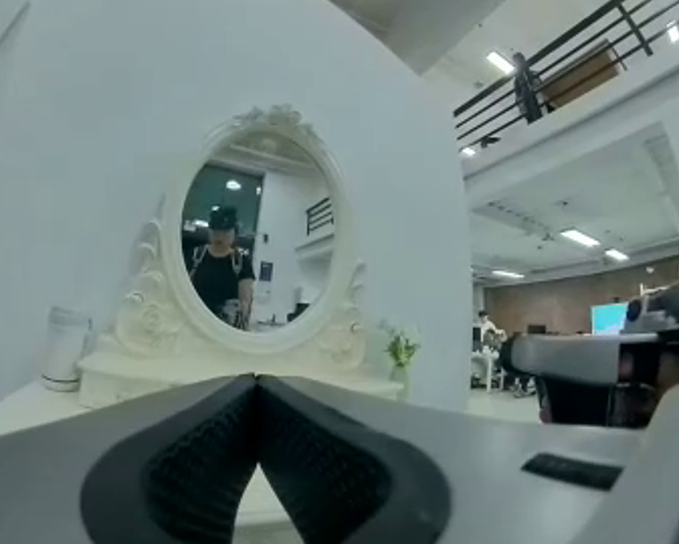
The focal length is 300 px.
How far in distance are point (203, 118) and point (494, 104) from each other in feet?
13.723

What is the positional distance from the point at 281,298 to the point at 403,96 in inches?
41.52

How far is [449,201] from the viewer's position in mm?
1285

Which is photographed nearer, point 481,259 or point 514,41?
point 514,41

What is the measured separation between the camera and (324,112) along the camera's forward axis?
100.0 cm

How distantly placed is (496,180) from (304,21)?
9.969ft

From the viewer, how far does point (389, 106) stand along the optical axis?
3.885 feet

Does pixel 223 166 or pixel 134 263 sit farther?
pixel 223 166

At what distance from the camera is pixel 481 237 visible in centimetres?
521.3

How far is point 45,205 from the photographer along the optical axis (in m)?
0.526

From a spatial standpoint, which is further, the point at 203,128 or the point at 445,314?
the point at 445,314

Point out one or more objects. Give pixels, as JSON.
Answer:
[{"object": "mirror", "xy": [253, 241]}]

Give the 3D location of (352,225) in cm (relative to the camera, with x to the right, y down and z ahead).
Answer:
(4.2, -13.8, 92.3)

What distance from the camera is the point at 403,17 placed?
4206 mm

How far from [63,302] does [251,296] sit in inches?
19.06

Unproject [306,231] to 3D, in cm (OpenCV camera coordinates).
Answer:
(-9.7, -12.0, 90.5)

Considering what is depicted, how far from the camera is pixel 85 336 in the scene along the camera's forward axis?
534 millimetres

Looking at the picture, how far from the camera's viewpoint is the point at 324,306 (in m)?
0.858
